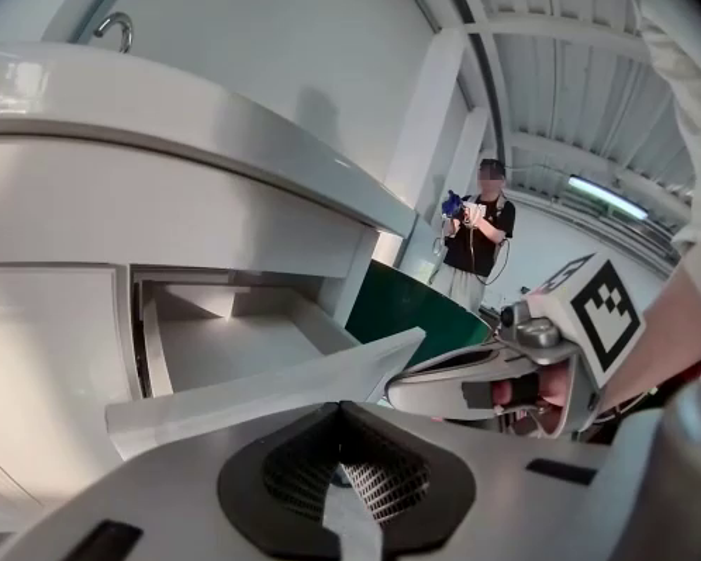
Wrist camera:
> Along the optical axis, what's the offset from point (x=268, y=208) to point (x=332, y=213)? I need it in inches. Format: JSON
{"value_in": 2.6}
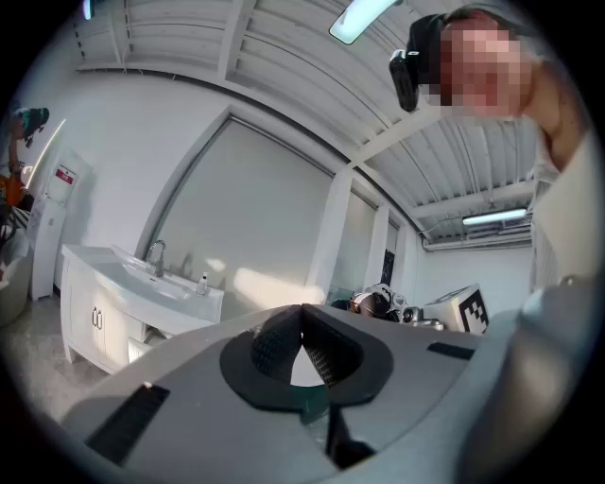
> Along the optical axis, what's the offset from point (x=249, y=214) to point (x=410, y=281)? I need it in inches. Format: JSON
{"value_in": 37.6}
